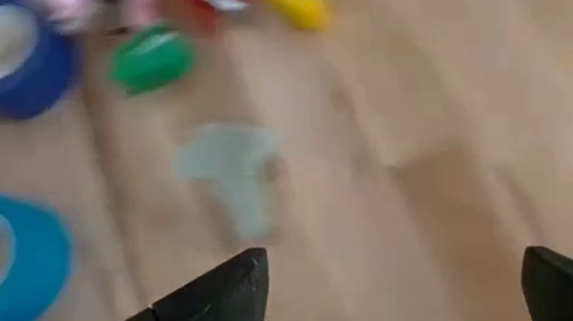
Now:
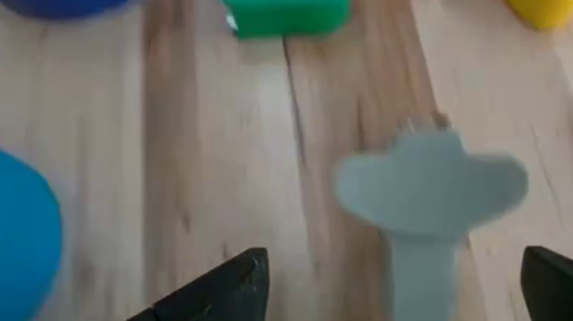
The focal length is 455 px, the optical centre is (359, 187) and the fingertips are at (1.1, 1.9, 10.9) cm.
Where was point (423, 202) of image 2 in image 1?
[218, 162]
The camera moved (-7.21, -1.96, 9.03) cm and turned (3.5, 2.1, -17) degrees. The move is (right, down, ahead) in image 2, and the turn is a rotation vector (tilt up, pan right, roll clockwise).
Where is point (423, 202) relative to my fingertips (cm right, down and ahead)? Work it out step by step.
Same point in image 1: (218, 162)
Lens distortion: small
Corrected for the turn = (218, 162) rotated by (-3.5, -2.1, 17) degrees = (210, 146)
Parallax in x = 210 − 423 = -213 px
Pixels from centre = 210 − 359 = -149 px
Depth = (focal length × move right − pixels from centre × move ahead) / parallax = (455 × (-7.21) − (-149) × 9.03) / (-213) = (-3280.55 − (-1345.47)) / (-213) = -1935.08 / (-213) = 9.1 cm
Right of the camera = (x − centre x) × depth / focal length = (423 − 359) × 9.1 / 455 = 1.3 cm
Down from the camera = (y − centre y) × depth / focal length = (202 − 187) × 9.1 / 455 = 0.3 cm
Offset = (right, down, depth) − fingertips = (1.3, 0.3, 9.1) − (1.1, 1.9, 10.9) = (0.2, -1.6, -1.8) cm
Between the fingers? no
